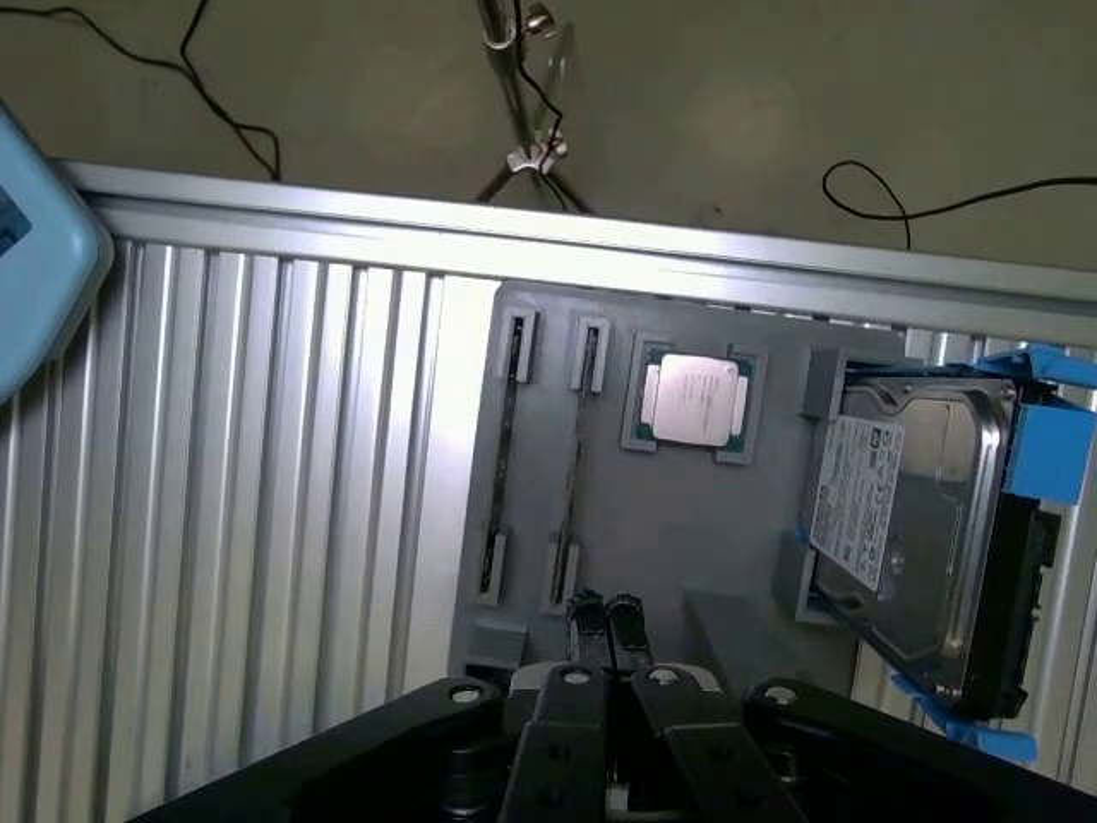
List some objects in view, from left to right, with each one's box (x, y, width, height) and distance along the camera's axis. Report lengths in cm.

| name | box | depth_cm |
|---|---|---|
| light blue plastic device | [0, 103, 113, 302] | 31.0 |
| black cable | [0, 0, 281, 180] | 115.3 |
| gray plastic tray | [454, 286, 449, 405] | 34.1 |
| metal tripod stand | [475, 0, 118, 214] | 77.8 |
| silver computer processor | [639, 353, 108, 93] | 32.5 |
| hard drive | [806, 370, 252, 350] | 21.7 |

